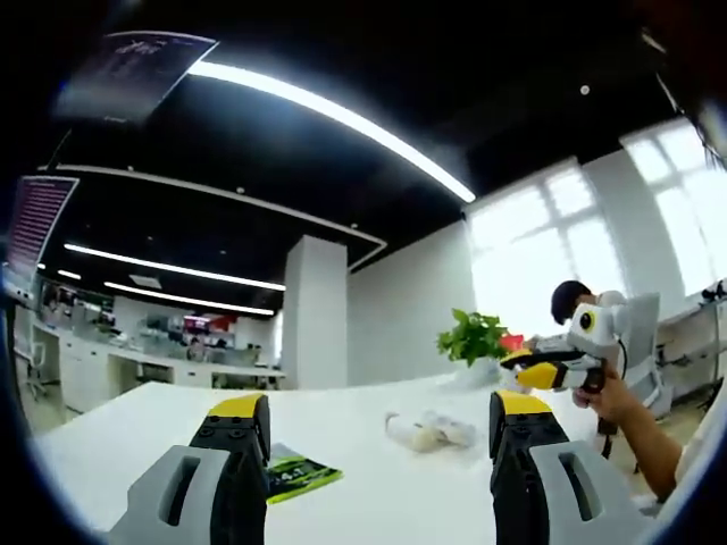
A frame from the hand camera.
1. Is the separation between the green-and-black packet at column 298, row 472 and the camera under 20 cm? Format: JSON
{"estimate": false}
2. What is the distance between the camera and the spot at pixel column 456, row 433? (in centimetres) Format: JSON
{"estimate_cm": 30}
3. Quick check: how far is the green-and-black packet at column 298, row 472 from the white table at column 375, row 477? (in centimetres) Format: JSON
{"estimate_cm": 10}
